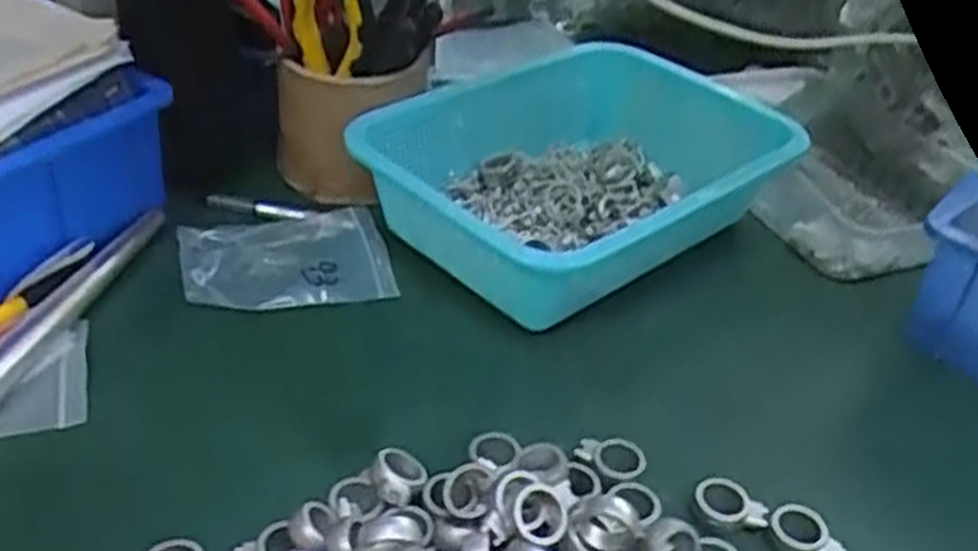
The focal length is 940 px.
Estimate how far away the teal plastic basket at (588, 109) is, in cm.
61.5
